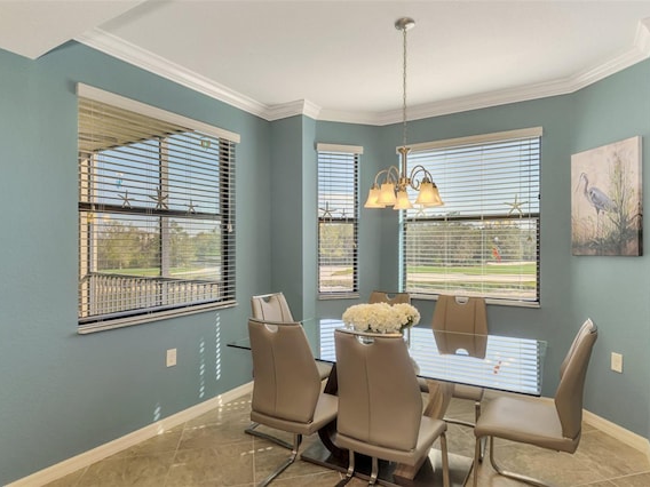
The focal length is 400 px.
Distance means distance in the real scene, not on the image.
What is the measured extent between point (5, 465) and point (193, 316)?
1338 mm

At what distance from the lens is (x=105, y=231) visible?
2.64 metres

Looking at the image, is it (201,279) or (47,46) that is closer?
(47,46)

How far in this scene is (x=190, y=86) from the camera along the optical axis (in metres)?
3.13

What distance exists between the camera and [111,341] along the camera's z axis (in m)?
2.61

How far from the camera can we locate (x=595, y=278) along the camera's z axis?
9.43ft

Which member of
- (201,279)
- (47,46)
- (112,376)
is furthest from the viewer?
(201,279)

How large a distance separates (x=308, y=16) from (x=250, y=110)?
5.12 feet

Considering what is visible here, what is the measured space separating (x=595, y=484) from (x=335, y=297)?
237 cm

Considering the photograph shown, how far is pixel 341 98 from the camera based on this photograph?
356 cm

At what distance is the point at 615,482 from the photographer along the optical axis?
217 cm

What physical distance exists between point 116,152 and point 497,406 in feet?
9.17

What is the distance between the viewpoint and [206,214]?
3.32 metres

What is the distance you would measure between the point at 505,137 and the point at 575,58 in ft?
2.53

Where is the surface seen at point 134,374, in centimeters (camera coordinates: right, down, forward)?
(-127, 88, 274)

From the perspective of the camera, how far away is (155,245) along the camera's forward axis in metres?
2.93

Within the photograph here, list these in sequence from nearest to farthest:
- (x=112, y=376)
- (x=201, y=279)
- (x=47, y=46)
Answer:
1. (x=47, y=46)
2. (x=112, y=376)
3. (x=201, y=279)

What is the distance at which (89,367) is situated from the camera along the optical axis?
8.20 ft

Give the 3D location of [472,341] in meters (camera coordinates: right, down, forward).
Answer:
(0.99, 0.66, 2.66)

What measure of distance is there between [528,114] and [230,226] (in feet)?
8.81

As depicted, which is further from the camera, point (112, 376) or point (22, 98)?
point (112, 376)

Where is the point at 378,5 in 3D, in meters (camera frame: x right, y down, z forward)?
(0.28, -1.27, 2.12)
